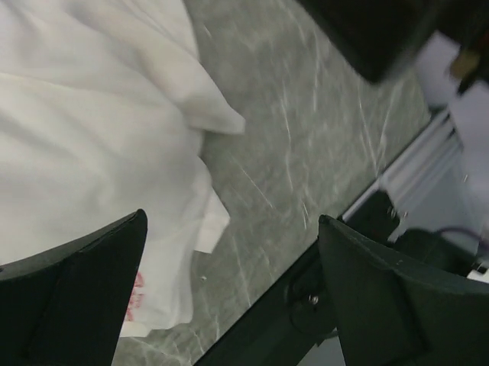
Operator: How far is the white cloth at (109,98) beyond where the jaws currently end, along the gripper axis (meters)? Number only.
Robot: 0.110
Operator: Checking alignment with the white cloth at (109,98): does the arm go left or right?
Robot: left
